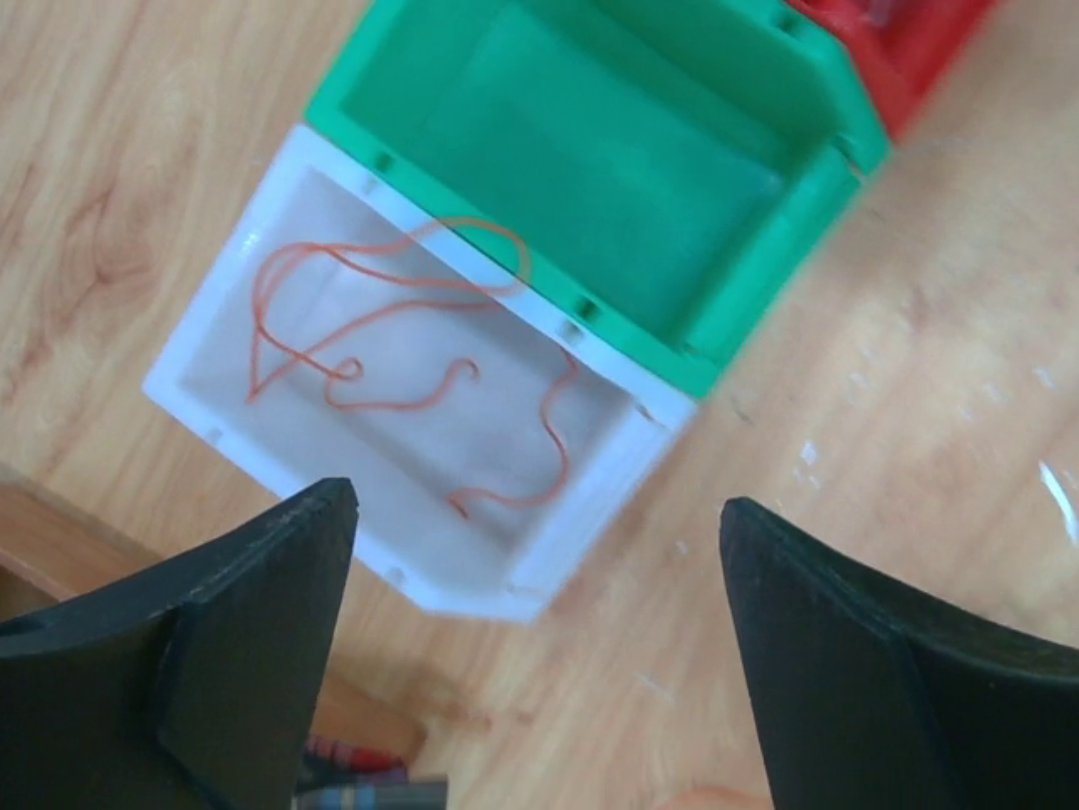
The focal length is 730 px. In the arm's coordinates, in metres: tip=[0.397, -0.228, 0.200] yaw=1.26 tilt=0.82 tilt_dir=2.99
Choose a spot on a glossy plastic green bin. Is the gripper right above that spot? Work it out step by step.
Glossy plastic green bin: pixel (653, 130)
Going straight down, the gripper lands at: (602, 433)
Gap right in the image ~ 0.016 m
Gap up in the image ~ 0.129 m
Image right, in the arm's axes = (cos(yaw), sin(yaw)) = (cos(1.26), sin(1.26)) = (0.306, 0.952)
Image up, in the arm's axes = (-sin(yaw), cos(yaw)) = (-0.952, 0.306)
Move = gap right * image right + gap up * image up = 0.016 * (0.306, 0.952) + 0.129 * (-0.952, 0.306) = (-0.118, 0.055) m
Goal = tip + move = (0.397, -0.228) + (-0.118, 0.055) = (0.279, -0.173) m
Distance to move = sqrt((-0.118)**2 + 0.055**2) = 0.130 m
Lined up (within 0.02 m)? 0.130 >= 0.02, so no
